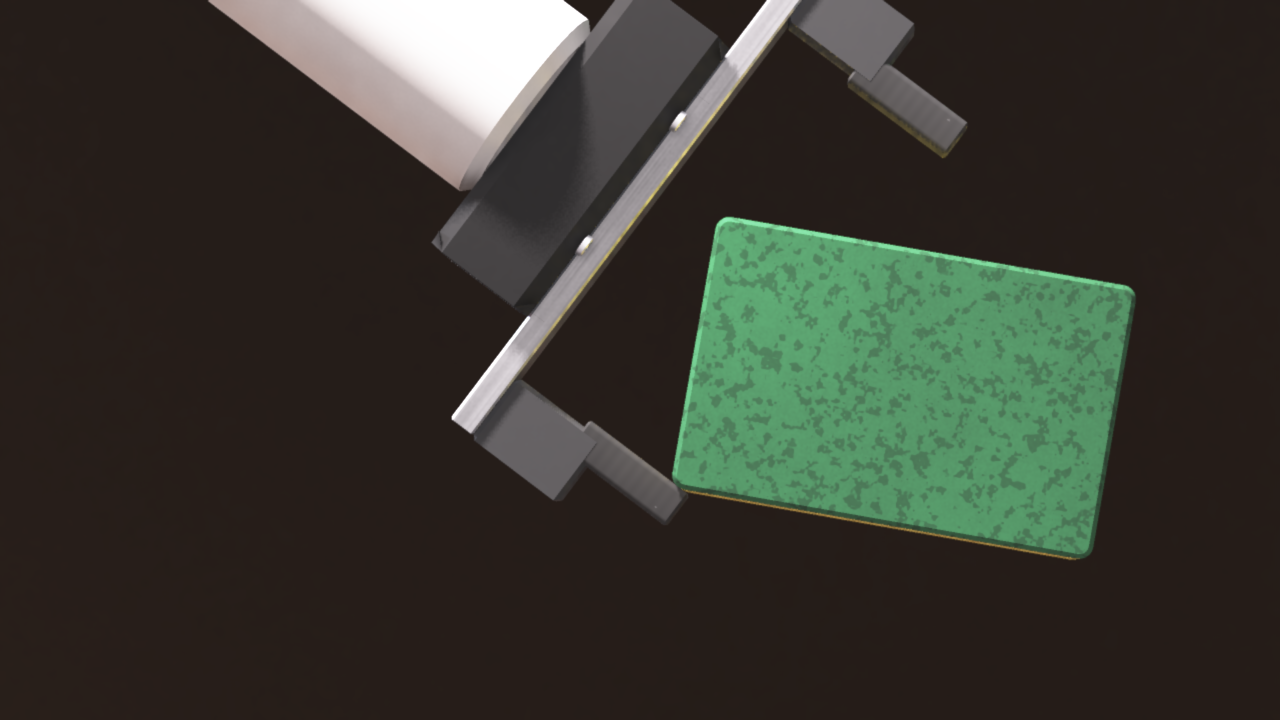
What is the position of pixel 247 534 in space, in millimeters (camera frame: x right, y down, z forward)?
(-115, 51, 1456)

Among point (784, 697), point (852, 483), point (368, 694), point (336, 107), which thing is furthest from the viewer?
point (784, 697)

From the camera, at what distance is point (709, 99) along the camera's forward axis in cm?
108.4

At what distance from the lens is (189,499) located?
4.673 ft

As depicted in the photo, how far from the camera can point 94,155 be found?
48.74 inches

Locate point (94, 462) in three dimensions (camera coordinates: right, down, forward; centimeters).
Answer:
(-15.3, 2.9, 138.7)

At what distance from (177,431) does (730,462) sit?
0.347 m

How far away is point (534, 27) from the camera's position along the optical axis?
3.528ft

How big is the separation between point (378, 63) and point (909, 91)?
11.6 cm

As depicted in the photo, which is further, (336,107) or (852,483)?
(336,107)

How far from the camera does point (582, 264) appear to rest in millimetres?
1083

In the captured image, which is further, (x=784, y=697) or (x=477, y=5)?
(x=784, y=697)

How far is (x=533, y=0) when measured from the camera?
1.081m

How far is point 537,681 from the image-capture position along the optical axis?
1.615 m

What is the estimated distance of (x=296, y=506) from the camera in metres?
1.448

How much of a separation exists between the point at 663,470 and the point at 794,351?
430 mm

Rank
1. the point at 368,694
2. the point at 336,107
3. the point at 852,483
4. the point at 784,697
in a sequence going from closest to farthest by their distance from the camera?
the point at 852,483 < the point at 336,107 < the point at 368,694 < the point at 784,697

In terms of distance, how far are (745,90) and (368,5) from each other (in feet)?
0.812

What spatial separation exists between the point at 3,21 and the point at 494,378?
0.558 feet

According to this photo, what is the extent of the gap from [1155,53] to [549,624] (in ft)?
1.076

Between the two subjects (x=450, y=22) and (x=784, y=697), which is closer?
(x=450, y=22)

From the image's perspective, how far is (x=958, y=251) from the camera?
1.425 m

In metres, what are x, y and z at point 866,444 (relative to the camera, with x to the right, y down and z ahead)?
(0.049, 0.018, 1.070)
